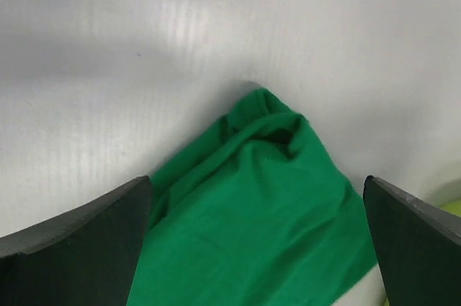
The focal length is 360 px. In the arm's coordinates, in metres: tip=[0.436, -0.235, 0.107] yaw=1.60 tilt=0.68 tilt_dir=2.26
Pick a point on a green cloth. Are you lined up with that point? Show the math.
Green cloth: at (257, 239)
Where the gripper would land if lowered straight down: (179, 112)
Error right in the picture ≈ 0.047 m
Error up in the picture ≈ -0.115 m
Picture right, in the arm's axes = (cos(yaw), sin(yaw)) = (cos(1.60), sin(1.60)) = (-0.029, 1.000)
Picture up, in the arm's axes = (-sin(yaw), cos(yaw)) = (-1.000, -0.029)
Move = error right × picture right + error up × picture up = 0.047 × (-0.029, 1.000) + (-0.115) × (-1.000, -0.029) = (0.114, 0.050) m
Goal = tip + move = (0.436, -0.235) + (0.114, 0.050) = (0.550, -0.185) m
Distance to move = √(0.114² + 0.050²) = 0.124 m
Lined up (within 0.02 m)? 0.124 ≥ 0.02, so no
